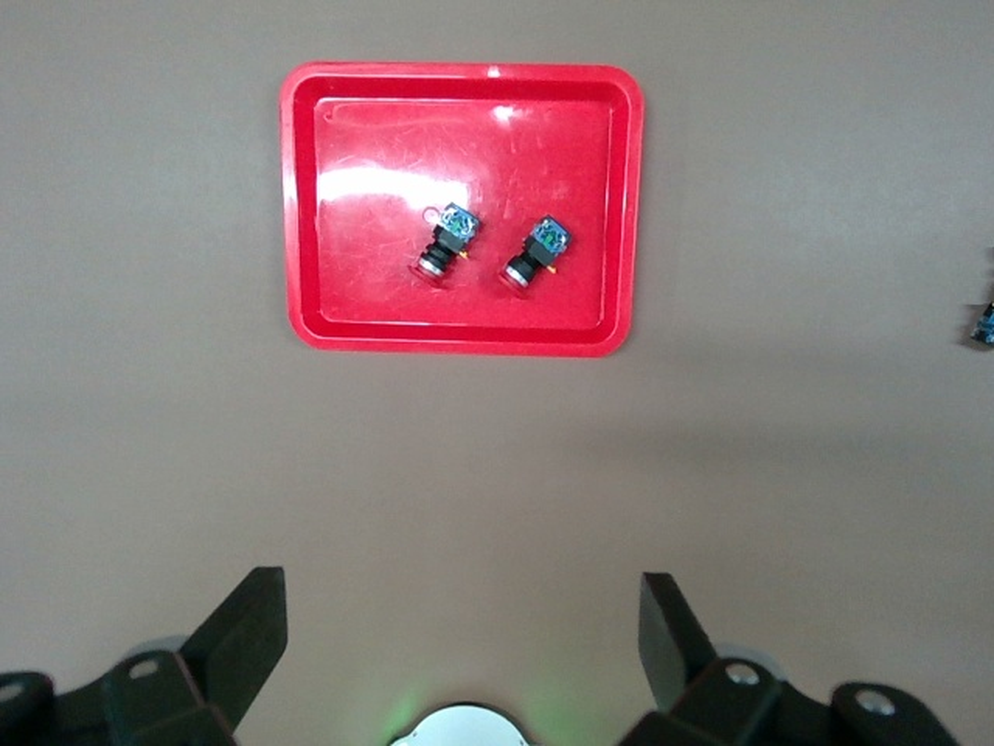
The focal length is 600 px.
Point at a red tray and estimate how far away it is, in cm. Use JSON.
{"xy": [389, 140], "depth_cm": 57.9}
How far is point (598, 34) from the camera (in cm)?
55.4
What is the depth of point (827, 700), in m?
0.661
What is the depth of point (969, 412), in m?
0.619
